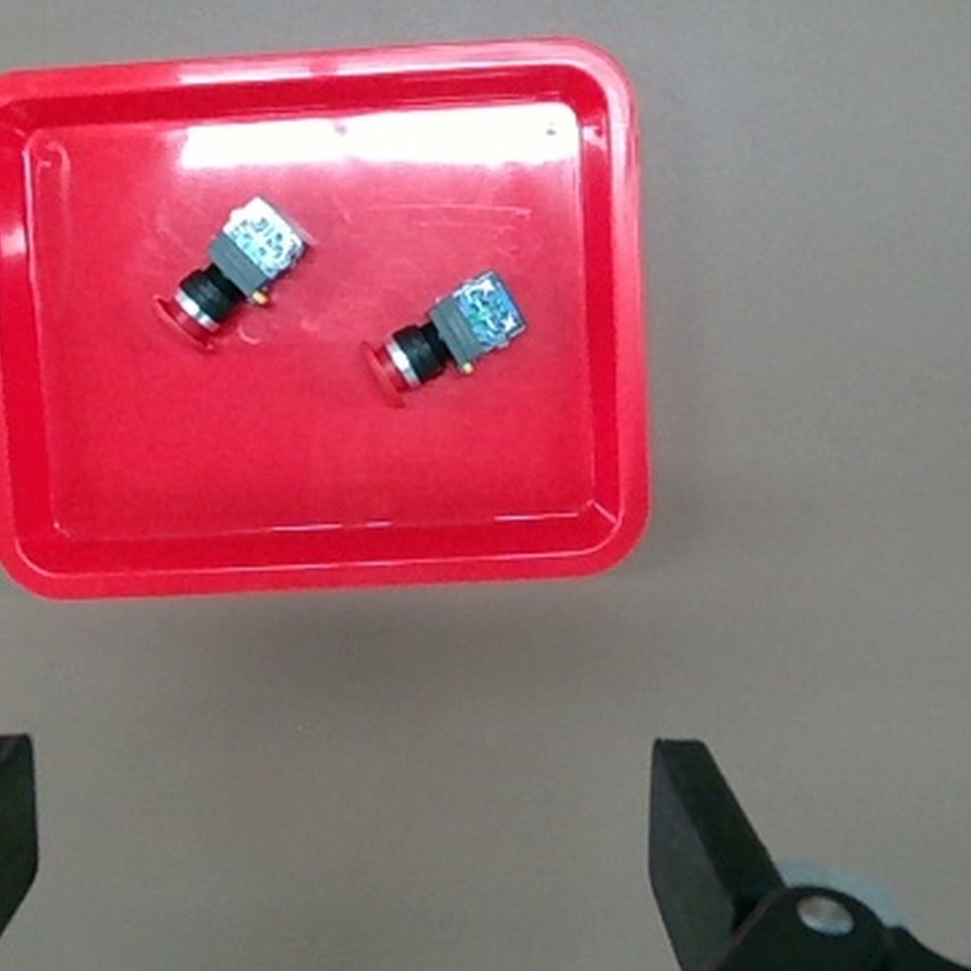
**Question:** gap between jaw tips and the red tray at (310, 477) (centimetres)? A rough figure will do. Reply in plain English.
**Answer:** It's 39 cm.

